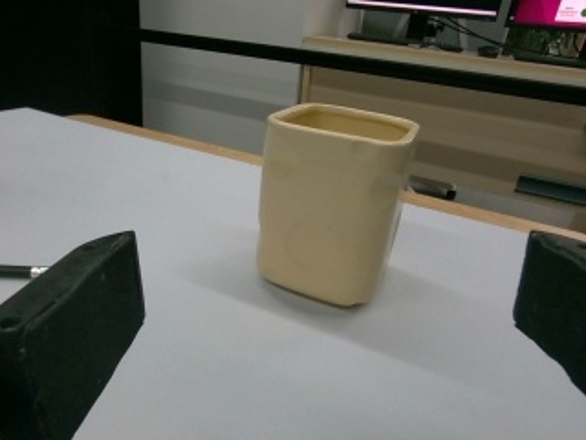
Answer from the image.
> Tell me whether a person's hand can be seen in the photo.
No, none is visible.
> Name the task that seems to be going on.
Reaching to grasp the cream-coloured container.
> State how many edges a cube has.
A cube has 12 edges.
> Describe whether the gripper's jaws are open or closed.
The gripper's jaws are wide open.
> Which sits further from the lens, the surface at (x=61, y=121) or the surface at (x=352, y=288)?
the surface at (x=61, y=121)
> Depth check: is the cup at (x=332, y=202) in front of the surface at (x=6, y=204) from the camera's point of view?
yes
> Which is the more faraway one, the surface at (x=218, y=391) or the surface at (x=308, y=88)?
the surface at (x=308, y=88)
